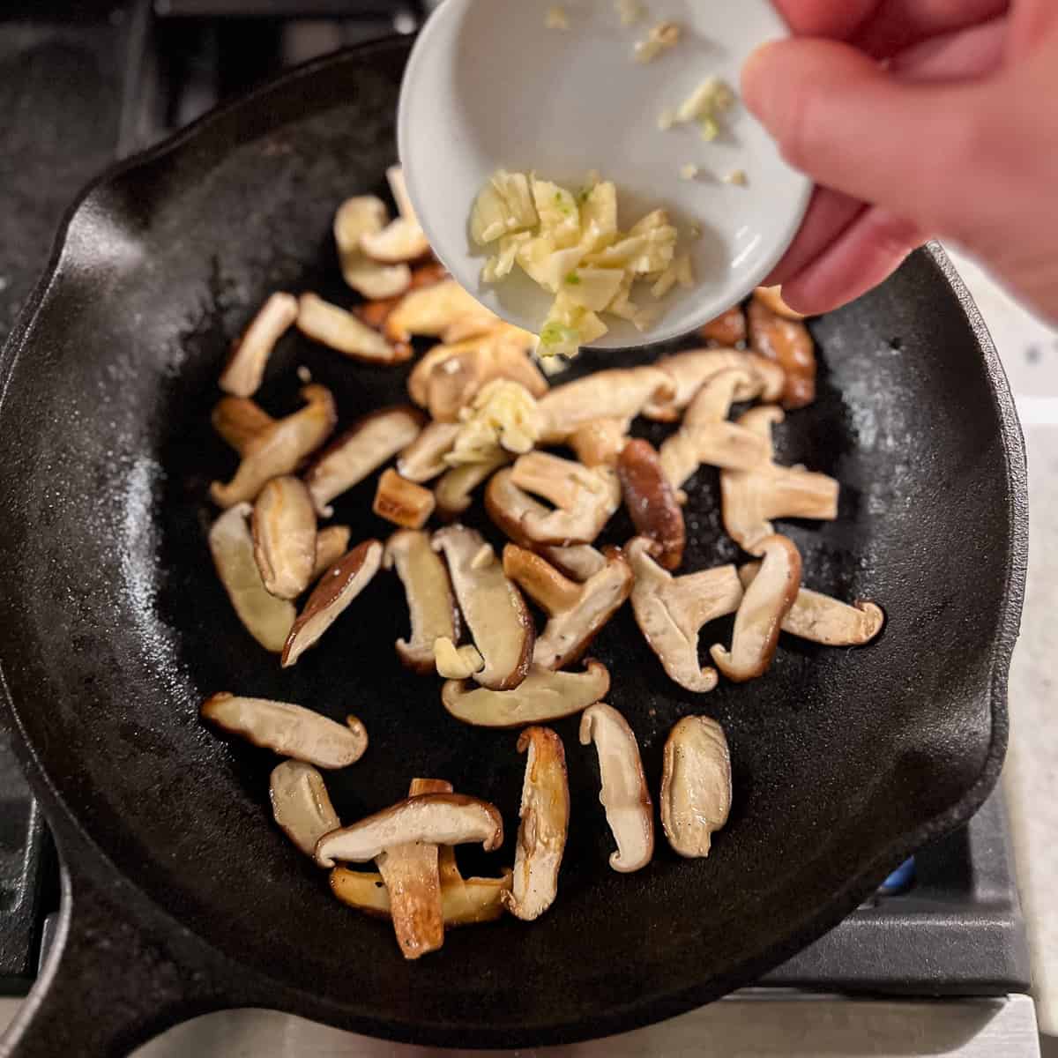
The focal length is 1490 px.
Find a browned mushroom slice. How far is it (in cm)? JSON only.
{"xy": [540, 824], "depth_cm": 40.5}
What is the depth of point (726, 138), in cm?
38.8
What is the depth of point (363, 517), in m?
0.462
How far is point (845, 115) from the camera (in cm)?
30.7
